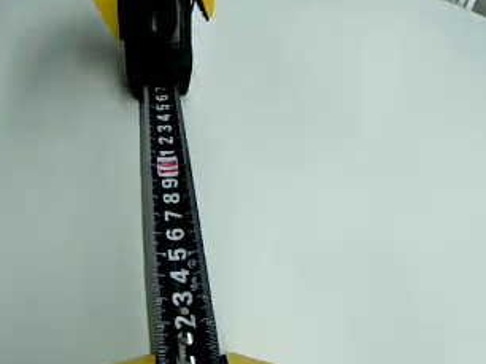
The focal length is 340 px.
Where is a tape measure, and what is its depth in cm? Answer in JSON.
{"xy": [185, 333], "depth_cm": 12.2}
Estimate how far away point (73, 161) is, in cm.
18.9
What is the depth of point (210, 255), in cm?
15.6
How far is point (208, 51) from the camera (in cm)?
26.2
